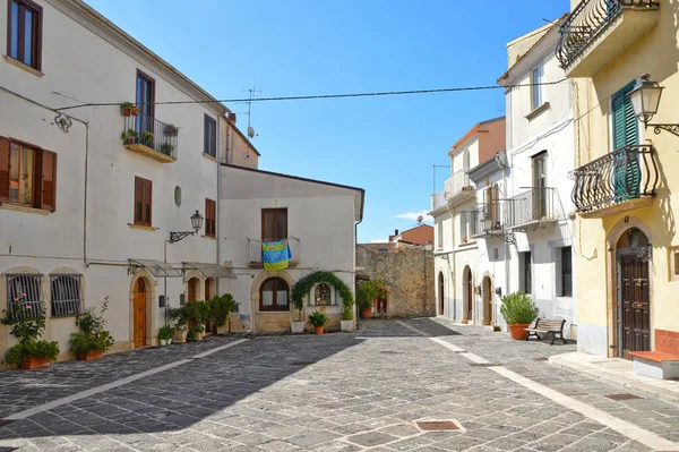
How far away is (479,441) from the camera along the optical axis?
638cm

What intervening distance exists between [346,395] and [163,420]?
105 inches

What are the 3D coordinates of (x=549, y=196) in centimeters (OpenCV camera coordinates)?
(582, -82, 1742)

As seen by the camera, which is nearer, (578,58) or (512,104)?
(578,58)

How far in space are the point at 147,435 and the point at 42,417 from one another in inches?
76.0

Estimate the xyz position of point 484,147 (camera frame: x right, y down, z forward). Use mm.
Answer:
(6012, -3228, 26000)

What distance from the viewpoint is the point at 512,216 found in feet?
64.4

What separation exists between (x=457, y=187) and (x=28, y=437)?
2307 centimetres

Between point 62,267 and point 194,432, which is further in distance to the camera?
point 62,267

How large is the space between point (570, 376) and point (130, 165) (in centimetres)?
1202

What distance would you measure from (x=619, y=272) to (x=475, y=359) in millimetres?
3450

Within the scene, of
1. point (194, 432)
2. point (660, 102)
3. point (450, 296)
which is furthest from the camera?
point (450, 296)

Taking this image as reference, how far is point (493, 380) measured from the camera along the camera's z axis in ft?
34.4

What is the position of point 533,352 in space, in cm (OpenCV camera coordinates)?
(441, 288, 1430)

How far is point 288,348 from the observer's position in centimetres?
1678

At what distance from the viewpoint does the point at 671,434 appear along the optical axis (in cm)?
647

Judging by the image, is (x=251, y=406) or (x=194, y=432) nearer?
(x=194, y=432)

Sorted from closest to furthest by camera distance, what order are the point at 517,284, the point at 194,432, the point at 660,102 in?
the point at 194,432 < the point at 660,102 < the point at 517,284

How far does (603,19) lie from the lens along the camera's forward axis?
1102cm

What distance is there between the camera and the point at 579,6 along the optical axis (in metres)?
12.1

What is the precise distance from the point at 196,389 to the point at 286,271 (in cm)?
1273

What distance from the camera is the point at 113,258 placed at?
51.9 ft

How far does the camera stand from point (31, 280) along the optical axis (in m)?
12.8
